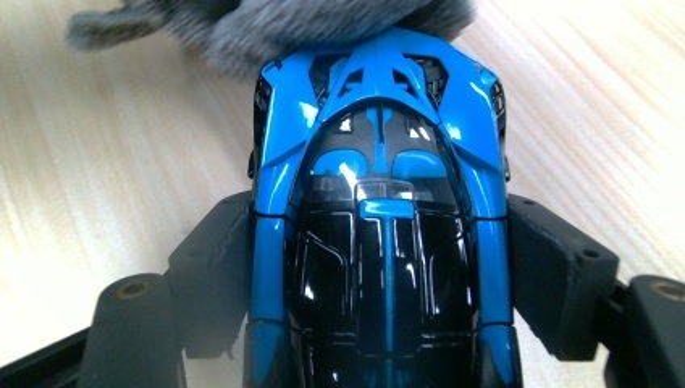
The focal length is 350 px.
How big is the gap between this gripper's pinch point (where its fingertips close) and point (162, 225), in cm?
9.9

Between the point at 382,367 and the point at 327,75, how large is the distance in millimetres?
67

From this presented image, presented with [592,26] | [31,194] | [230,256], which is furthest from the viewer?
[592,26]

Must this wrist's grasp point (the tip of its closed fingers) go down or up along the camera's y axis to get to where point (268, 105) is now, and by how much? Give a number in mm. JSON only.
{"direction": "up", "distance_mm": 27}

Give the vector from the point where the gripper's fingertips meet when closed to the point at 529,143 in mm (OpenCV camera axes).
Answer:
(79, -30, 51)

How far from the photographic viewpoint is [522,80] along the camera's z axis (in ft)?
0.576

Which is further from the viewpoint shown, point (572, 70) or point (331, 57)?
point (572, 70)

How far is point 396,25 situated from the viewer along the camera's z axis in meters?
0.091

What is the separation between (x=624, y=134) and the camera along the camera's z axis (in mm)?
163

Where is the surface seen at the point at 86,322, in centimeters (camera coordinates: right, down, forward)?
(-10.5, 5.3, 14.3)

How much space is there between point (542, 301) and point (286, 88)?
2.85 inches

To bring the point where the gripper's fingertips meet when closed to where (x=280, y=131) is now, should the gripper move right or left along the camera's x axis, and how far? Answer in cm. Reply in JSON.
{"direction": "left", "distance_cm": 2.3}

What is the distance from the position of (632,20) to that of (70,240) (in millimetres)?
299

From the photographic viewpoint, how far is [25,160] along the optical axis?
0.170 m

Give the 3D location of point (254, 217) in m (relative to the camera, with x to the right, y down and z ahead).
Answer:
(-0.020, 0.005, 0.080)

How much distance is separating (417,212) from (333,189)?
0.062ft

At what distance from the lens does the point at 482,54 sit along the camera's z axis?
0.182 metres

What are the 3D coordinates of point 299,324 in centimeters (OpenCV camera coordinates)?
(-0.9, 2.8, 7.5)

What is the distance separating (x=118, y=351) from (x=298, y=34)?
0.248 feet

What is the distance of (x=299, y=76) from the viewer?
0.085m

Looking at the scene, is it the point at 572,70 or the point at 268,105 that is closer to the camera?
the point at 268,105

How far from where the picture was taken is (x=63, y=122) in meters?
0.177

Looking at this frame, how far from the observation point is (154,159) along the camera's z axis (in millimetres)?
168

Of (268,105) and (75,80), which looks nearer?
(268,105)

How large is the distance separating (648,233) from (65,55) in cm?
30.0

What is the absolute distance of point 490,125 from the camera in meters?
0.081

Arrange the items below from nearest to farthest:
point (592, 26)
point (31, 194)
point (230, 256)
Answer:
point (230, 256) < point (31, 194) < point (592, 26)
